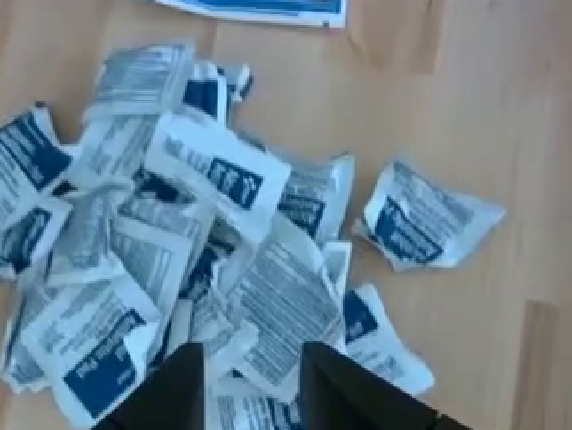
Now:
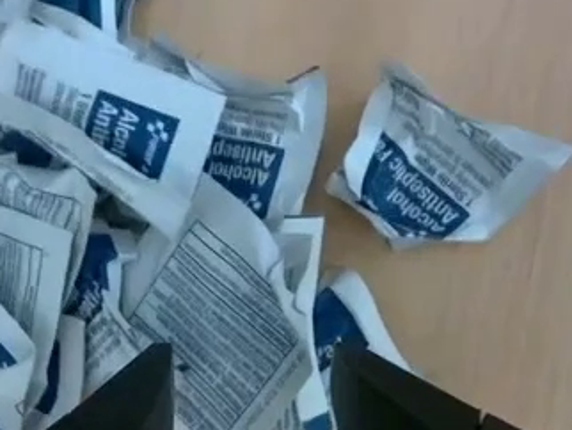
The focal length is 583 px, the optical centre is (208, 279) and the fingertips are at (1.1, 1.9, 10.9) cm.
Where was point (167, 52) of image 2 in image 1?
[251, 138]
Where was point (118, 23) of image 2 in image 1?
[225, 118]
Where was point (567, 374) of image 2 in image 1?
[508, 360]
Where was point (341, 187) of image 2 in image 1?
[362, 228]
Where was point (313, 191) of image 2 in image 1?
[343, 230]
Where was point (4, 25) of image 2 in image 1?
[158, 114]
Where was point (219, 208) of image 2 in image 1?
[286, 232]
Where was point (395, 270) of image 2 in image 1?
[396, 283]
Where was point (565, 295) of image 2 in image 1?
[506, 306]
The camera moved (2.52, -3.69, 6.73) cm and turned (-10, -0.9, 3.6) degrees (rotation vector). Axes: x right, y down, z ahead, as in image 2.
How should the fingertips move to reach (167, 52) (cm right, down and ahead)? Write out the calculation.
In image 1: (251, 138)
Lens distortion: small
Without the rotation = (251, 138) rotated by (10, 0.9, -3.6) degrees = (250, 21)
Shift in x = 250 - 167 = 83 px
Pixels from centre = 250 - 208 = 42 px
Depth = (focal length * move right - pixels from centre * move ahead) / shift = (583 * 2.52 - 42 * 6.73) / 83 = (1469.16 - 282.66) / 83 = 1186.5 / 83 = 14.3 cm
Right of the camera = (x - centre x) * depth / focal length = (167 - 208) * 14.3 / 583 = -1.0 cm
Down from the camera = (y - centre y) * depth / focal length = (52 - 279) * 14.3 / 583 = -5.6 cm
Offset = (right, down, depth) - fingertips = (-1.0, -5.6, 14.3) - (1.1, 1.9, 10.9) = (-2.1, -7.5, 3.4) cm
Would closing now pinch that exact spot? no
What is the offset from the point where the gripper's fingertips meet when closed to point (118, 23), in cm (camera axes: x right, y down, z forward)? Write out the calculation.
In image 1: (225, 118)
Lens distortion: small
Without the rotation = (225, 118) rotated by (10, 0.9, -3.6) degrees = (221, 1)
Shift in x = 221 - 118 = 103 px
Pixels from centre = 221 - 208 = 13 px
Depth = (focal length * move right - pixels from centre * move ahead) / shift = (583 * 2.52 - 13 * 6.73) / 103 = (1469.16 - 87.49) / 103 = 1381.67 / 103 = 13.4 cm
Right of the camera = (x - centre x) * depth / focal length = (118 - 208) * 13.4 / 583 = -2.1 cm
Down from the camera = (y - centre y) * depth / focal length = (23 - 279) * 13.4 / 583 = -5.9 cm
Offset = (right, down, depth) - fingertips = (-2.1, -5.9, 13.4) - (1.1, 1.9, 10.9) = (-3.2, -7.8, 2.5) cm
Would closing now pinch that exact spot? no
